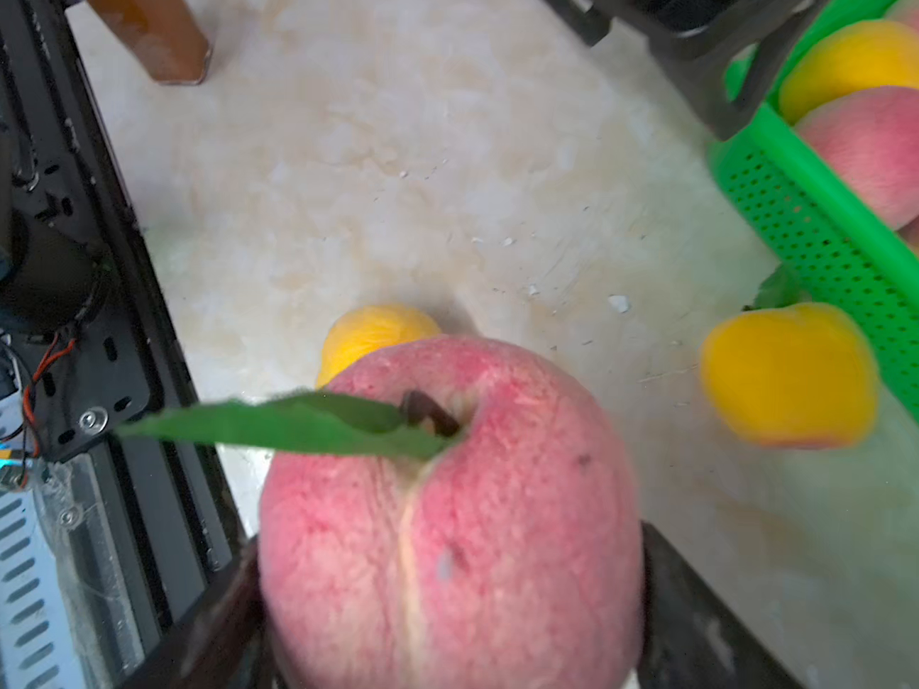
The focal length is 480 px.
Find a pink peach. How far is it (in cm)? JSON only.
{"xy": [448, 538], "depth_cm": 7.0}
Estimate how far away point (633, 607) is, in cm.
7.7
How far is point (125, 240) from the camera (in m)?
0.342
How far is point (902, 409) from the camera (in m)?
0.284
